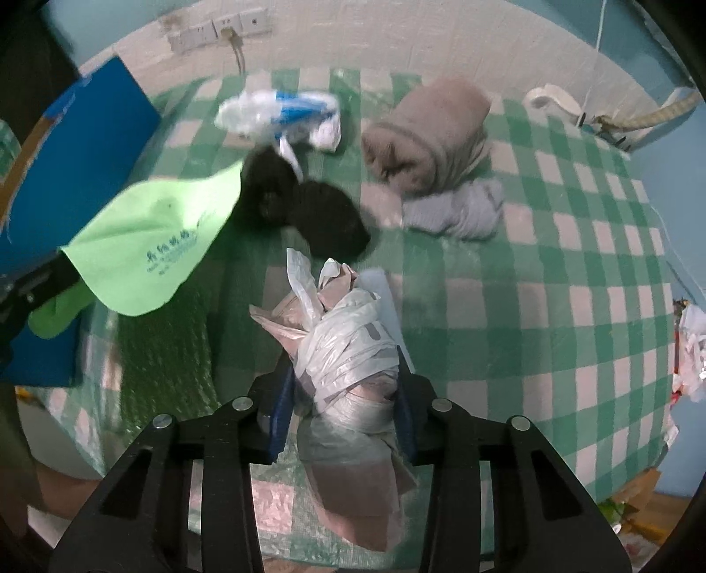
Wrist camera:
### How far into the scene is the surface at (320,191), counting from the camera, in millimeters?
155 millimeters.

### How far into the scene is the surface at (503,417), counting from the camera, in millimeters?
144 millimeters.

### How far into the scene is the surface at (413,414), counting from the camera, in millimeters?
73 millimeters.

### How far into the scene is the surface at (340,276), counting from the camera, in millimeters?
113 millimeters.

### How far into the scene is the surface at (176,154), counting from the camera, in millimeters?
188 millimeters.

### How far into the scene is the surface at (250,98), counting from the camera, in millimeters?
147 millimeters.

